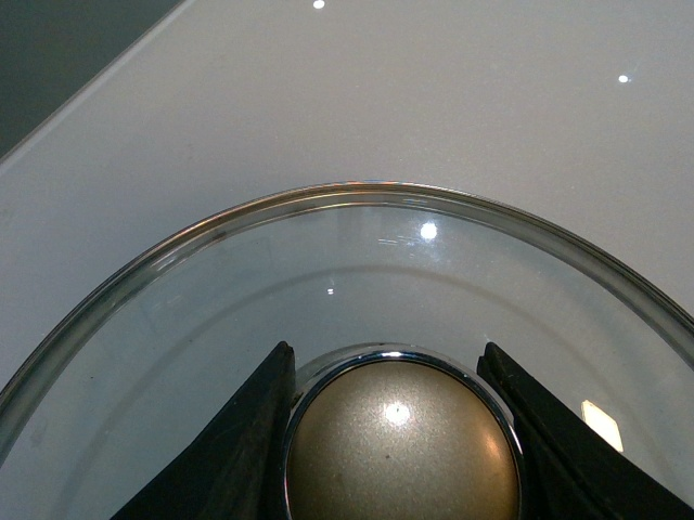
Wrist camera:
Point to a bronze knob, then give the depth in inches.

(400, 444), 2.9 inches

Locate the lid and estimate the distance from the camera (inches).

(369, 261), 7.7 inches

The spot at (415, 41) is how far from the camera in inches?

About 11.1 inches

